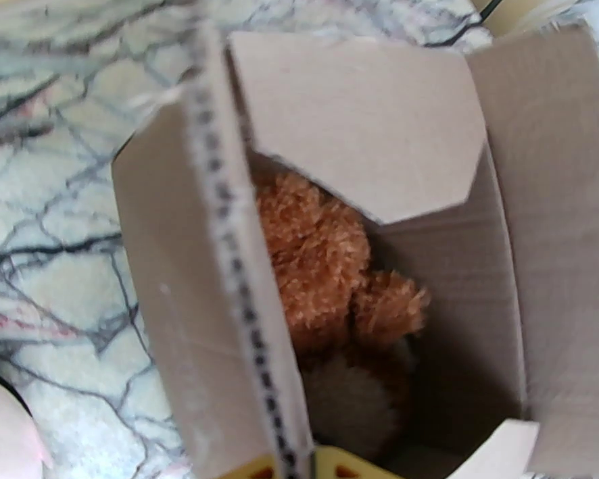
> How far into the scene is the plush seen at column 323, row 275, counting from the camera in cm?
22.2 centimetres
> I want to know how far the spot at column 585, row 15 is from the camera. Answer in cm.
47.2 centimetres
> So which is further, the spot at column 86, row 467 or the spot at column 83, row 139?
The spot at column 83, row 139
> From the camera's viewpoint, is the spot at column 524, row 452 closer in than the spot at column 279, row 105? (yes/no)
No
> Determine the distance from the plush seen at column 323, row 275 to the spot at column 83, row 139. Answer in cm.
20.9 centimetres
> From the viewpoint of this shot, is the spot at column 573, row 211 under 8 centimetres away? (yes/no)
No
